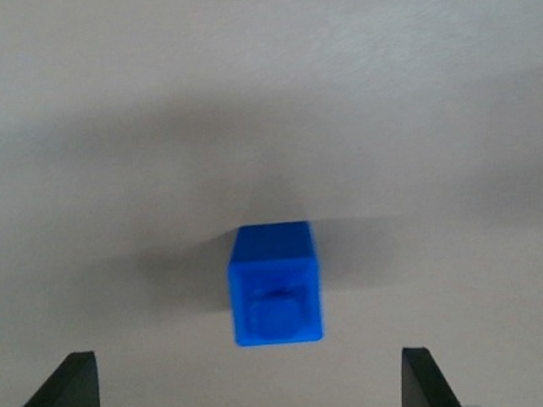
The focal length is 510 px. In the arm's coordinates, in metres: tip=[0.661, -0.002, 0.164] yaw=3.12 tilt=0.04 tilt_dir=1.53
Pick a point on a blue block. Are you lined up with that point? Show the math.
Blue block: pixel (273, 269)
Spot straight below the gripper: (272, 208)
Gap right in the picture ≈ 0.001 m
Gap up in the picture ≈ -0.014 m
Picture right, in the arm's axes = (cos(yaw), sin(yaw)) = (cos(3.12), sin(3.12)) = (-1.000, 0.022)
Picture up, in the arm's axes = (-sin(yaw), cos(yaw)) = (-0.022, -1.000)
Move = gap right × picture right + gap up × picture up = 0.001 × (-1.000, 0.022) + (-0.014) × (-0.022, -1.000) = (-0.001, 0.014) m
New position = tip + move = (0.661, -0.002) + (-0.001, 0.014) = (0.660, 0.012) m
Distance to move = √((-0.001)² + 0.014²) = 0.014 m
Lined up (within 0.02 m)? 0.014 < 0.02, so yes
